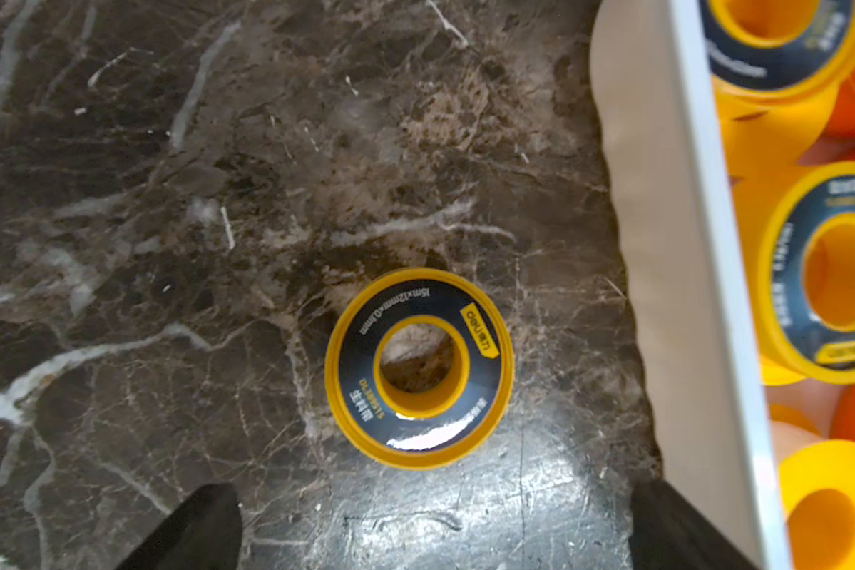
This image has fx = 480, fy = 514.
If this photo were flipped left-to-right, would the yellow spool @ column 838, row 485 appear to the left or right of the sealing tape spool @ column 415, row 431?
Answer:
left
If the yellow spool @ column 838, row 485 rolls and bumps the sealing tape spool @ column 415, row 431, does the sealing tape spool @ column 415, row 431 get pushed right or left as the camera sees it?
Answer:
left
